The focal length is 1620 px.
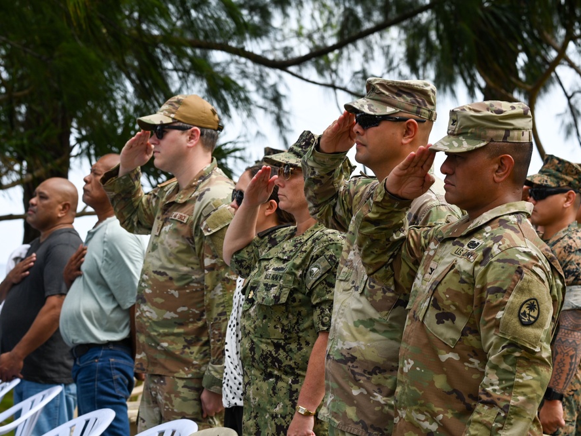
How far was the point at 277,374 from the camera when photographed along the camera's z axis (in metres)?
5.33

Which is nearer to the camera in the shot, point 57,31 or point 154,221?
point 154,221

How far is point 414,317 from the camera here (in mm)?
3840

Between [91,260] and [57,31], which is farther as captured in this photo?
[57,31]

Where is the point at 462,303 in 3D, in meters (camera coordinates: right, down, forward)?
(0.39, 0.19, 3.66)

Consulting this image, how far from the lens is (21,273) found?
8.46m

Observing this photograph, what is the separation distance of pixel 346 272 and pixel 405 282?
41 centimetres

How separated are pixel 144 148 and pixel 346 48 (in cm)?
560

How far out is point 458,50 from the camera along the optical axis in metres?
11.4

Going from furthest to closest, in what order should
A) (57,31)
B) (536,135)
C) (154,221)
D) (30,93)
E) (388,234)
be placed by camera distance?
(536,135), (30,93), (57,31), (154,221), (388,234)

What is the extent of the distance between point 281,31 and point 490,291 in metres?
9.67

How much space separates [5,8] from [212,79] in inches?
79.3

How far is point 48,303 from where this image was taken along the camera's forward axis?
8.09m

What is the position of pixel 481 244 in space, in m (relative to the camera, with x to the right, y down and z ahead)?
(0.44, 0.06, 3.69)

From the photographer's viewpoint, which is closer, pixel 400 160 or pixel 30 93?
pixel 400 160

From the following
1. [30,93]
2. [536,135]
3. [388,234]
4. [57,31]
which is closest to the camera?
[388,234]

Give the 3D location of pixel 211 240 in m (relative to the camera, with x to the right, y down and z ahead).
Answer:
(-0.31, 0.09, 6.30)

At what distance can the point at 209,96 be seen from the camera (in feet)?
33.7

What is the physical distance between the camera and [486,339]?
3.53 metres

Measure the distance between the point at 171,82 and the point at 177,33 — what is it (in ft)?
1.06

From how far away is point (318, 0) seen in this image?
42.4 ft

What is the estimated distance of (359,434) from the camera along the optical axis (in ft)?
14.1

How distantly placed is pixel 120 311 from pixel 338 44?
464cm
